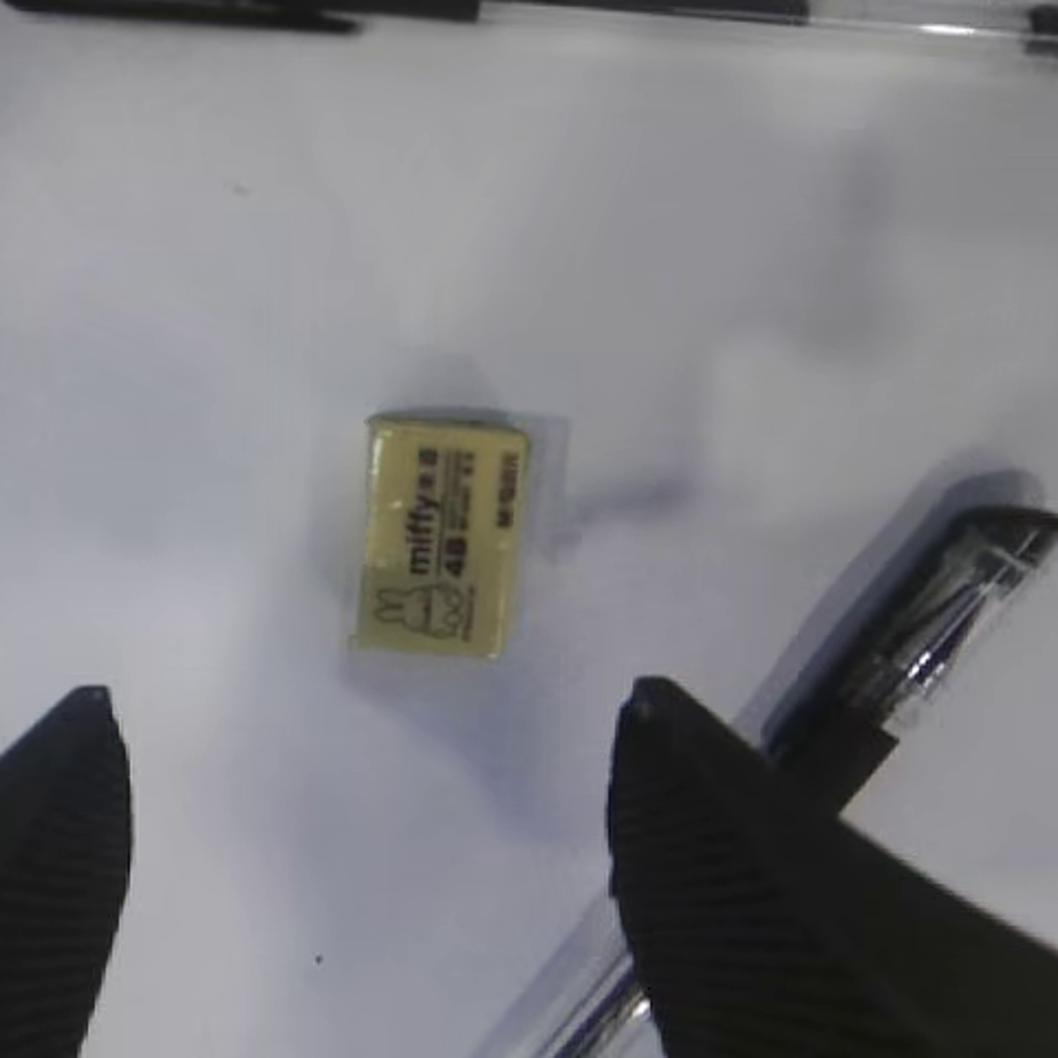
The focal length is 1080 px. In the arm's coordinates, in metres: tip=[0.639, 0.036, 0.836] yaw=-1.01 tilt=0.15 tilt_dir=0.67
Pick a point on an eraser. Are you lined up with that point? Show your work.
Eraser: pixel (437, 532)
Going straight down, the gripper lands at: (363, 613)
Offset right in the image ≈ 0.010 m
Offset up in the image ≈ 0.012 m
Image right, in the arm's axes = (cos(yaw), sin(yaw)) = (cos(-1.01), sin(-1.01)) = (0.532, -0.847)
Image up, in the arm's axes = (-sin(yaw), cos(yaw)) = (0.847, 0.532)
Move = offset right * image right + offset up * image up = 0.010 * (0.532, -0.847) + 0.012 * (0.847, 0.532) = (0.015, -0.002) m
Goal = tip + move = (0.639, 0.036) + (0.015, -0.002) = (0.654, 0.034) m
Distance to move = sqrt(0.015^2 + (-0.002)^2) = 0.015 m
Lined up (within 0.02 m)? 0.015 < 0.02, so yes
